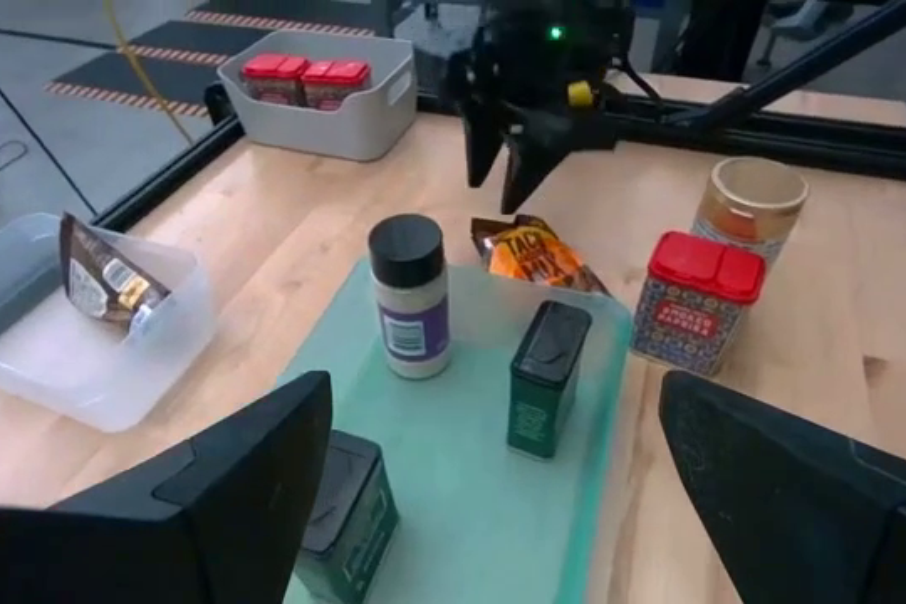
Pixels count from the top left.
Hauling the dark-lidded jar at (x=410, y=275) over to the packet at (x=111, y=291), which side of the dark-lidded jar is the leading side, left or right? left
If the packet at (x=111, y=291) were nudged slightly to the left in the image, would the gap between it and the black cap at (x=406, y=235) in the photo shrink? no
